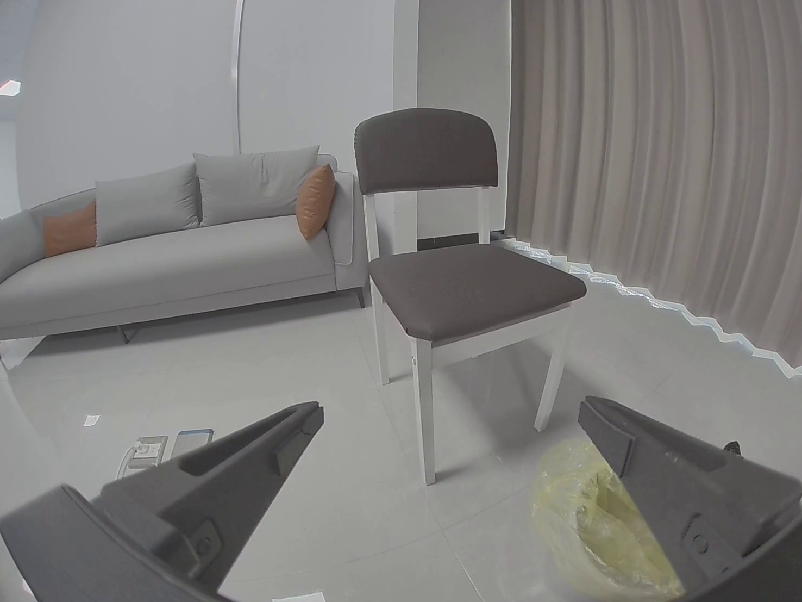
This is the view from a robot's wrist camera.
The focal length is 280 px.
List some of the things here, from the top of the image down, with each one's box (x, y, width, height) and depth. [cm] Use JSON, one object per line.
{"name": "brown cushioned chair", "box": [355, 108, 231, 377], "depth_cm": 44.5}
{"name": "gray cushion", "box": [194, 146, 124, 80], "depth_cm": 127.5}
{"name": "orange pillow", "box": [296, 165, 39, 75], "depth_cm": 102.2}
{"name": "gray cushion", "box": [369, 244, 217, 98], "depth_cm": 48.6}

